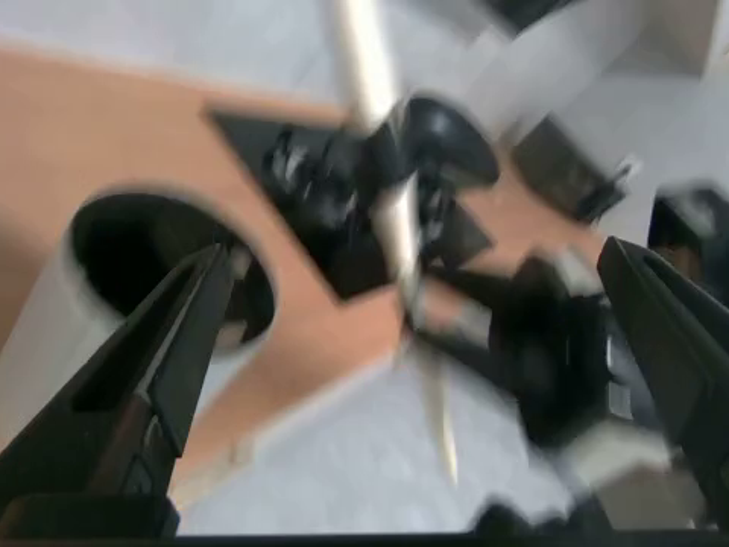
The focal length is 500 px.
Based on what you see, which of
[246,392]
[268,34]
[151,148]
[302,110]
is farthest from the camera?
[302,110]

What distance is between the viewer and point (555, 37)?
4.350 ft

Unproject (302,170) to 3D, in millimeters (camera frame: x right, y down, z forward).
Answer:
(-110, -181, 878)

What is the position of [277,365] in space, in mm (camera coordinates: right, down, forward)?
(-103, 108, 580)

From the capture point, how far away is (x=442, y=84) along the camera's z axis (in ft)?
4.05

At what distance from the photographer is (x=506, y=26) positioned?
1.01m

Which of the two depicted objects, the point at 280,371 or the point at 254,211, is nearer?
the point at 280,371

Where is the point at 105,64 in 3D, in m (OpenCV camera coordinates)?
(-0.374, -0.301, 0.718)

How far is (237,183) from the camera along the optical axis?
753 millimetres

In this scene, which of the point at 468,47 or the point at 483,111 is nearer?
the point at 468,47

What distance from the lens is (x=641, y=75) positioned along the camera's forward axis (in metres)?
1.61

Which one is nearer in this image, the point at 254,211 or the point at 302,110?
the point at 254,211

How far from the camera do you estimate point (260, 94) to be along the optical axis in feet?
3.21

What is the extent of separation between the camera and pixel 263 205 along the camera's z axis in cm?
75.9

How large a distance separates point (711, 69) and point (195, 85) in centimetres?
151.4

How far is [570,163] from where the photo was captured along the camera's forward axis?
151.3 centimetres

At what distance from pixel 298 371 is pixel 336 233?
12.55 inches

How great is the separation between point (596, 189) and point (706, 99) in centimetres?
46.8

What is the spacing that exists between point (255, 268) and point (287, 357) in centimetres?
26.9

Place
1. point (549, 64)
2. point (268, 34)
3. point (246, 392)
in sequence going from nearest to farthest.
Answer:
point (246, 392), point (268, 34), point (549, 64)

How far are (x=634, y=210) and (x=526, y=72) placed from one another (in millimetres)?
647

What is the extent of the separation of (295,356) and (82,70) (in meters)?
0.48

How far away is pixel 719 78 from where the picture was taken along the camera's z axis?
1.50 metres
